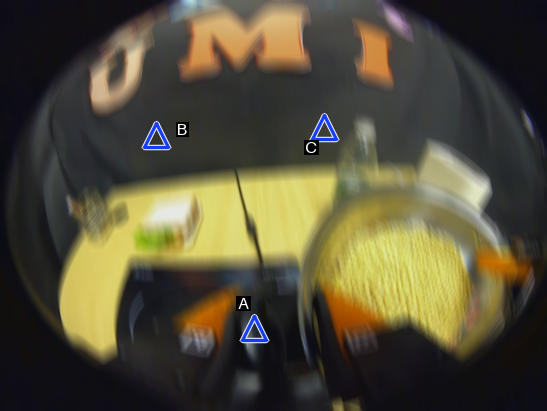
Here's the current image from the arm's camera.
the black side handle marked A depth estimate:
3.3 inches.
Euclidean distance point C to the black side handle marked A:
17.2 inches.
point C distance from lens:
15.1 inches.
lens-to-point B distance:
14.3 inches.
